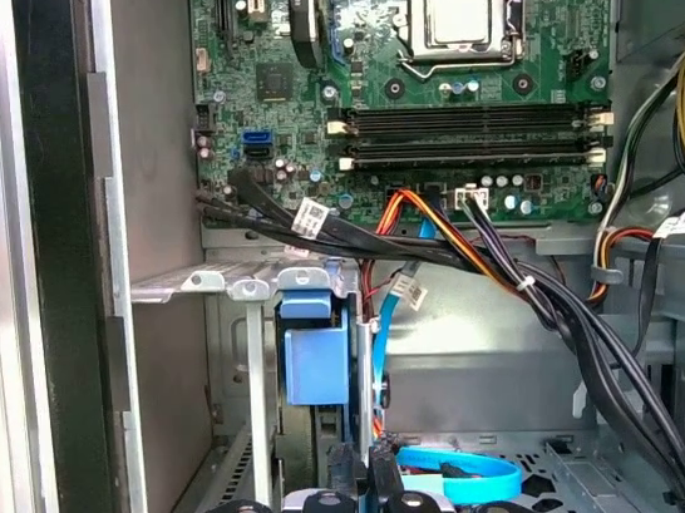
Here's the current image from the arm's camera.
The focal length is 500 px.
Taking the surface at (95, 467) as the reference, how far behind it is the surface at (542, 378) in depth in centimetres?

17.2

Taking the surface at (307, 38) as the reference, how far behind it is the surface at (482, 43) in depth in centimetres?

5.8

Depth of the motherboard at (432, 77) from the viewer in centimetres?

29.5

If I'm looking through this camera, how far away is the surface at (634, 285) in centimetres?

26.1

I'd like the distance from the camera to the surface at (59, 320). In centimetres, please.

15.1

